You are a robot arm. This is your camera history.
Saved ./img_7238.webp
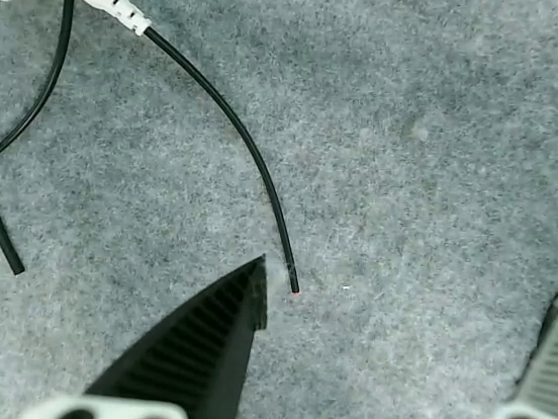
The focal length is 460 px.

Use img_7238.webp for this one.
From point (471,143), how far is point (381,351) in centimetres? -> Best guess: 9.6 centimeters.
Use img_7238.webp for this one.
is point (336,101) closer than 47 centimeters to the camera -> Yes
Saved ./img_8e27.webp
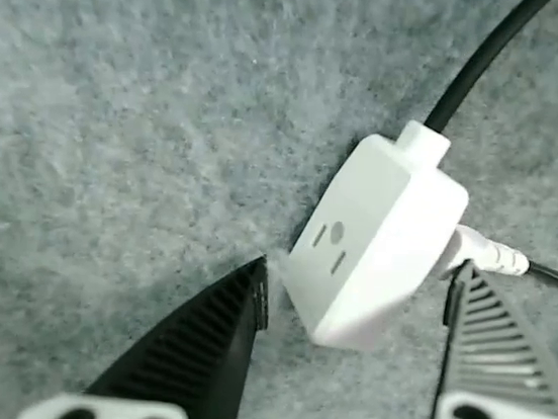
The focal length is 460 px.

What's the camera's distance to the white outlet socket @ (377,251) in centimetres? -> Close to 10.0 centimeters.
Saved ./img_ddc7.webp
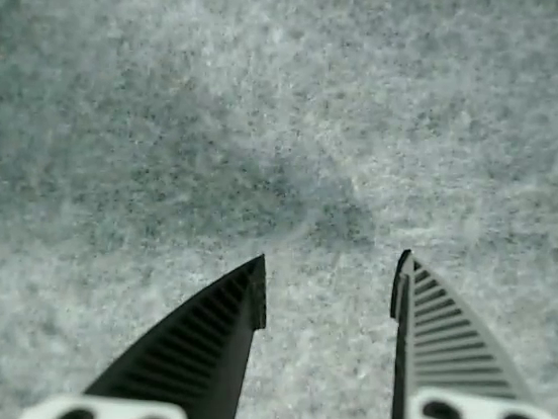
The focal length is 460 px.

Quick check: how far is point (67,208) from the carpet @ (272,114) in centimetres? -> Somewhere around 6.7 centimeters.
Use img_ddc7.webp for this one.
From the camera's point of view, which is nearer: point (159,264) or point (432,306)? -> Should be point (432,306).
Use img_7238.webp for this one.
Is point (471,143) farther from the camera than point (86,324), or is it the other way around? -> That would be point (86,324).
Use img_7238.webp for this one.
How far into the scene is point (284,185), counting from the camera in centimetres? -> 19.5 centimeters, roughly.
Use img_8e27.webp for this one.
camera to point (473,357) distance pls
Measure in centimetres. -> 8.6 centimeters.
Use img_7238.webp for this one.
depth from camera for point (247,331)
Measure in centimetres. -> 11.4 centimeters.
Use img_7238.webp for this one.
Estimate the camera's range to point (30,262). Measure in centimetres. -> Depth: 21.4 centimeters.
